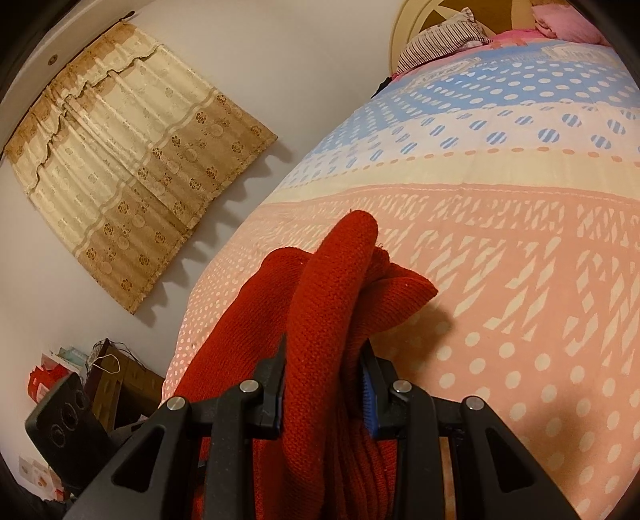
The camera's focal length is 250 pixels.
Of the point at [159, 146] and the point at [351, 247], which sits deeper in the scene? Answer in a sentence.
It would be the point at [159, 146].
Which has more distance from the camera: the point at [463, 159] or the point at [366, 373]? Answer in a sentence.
The point at [463, 159] sits farther back.
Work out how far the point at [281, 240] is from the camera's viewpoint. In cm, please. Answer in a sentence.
It's about 42.5 cm away.
